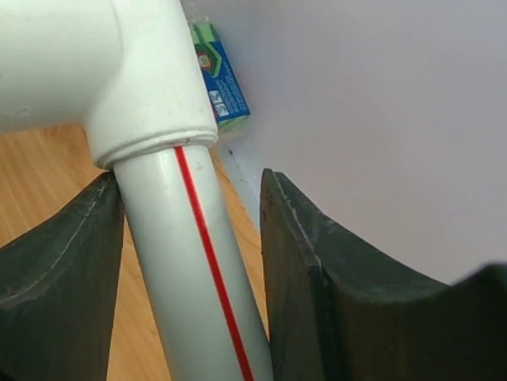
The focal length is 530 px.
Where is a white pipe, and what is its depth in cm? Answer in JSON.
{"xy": [204, 359], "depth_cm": 11.7}
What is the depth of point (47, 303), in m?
0.075
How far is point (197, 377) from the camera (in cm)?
11.7
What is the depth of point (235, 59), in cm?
60.0
